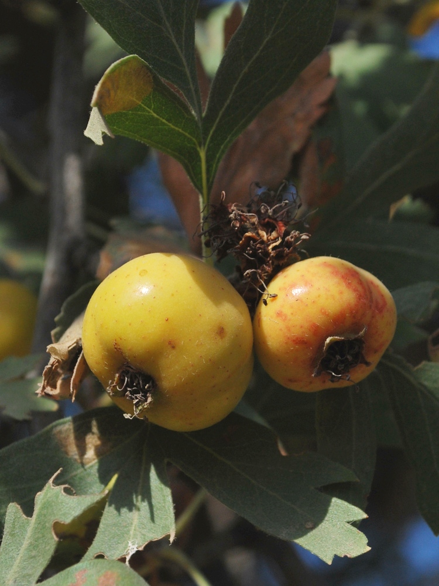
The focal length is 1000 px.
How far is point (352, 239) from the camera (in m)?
0.153
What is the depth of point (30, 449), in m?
0.120
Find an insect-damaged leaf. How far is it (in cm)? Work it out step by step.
Location: (270, 484)
Opposite edges: (155, 428), (366, 545)
Span in pixels = √((366 − 155)² + (545 − 428)²) = 241 px
Real span ≈ 2.9 cm
Depth = focal length × real span / span in pixels = 1000 × 2.9 / 241 = 12.0 cm
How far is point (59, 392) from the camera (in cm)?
12.2
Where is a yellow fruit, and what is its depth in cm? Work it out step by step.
Location: (170, 340)
Opposite edges: (116, 270), (225, 416)
Span in pixels = √((225 − 116)² + (416 − 270)²) = 182 px
Real span ≈ 2.0 cm
Depth = focal length × real span / span in pixels = 1000 × 2.0 / 182 = 11.0 cm
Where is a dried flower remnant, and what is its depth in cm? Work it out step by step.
Location: (256, 237)
Opposite edges: (237, 290), (284, 181)
Span in pixels = √((284 − 237)² + (290 − 181)²) = 119 px
Real span ≈ 1.5 cm
Depth = focal length × real span / span in pixels = 1000 × 1.5 / 119 = 12.6 cm
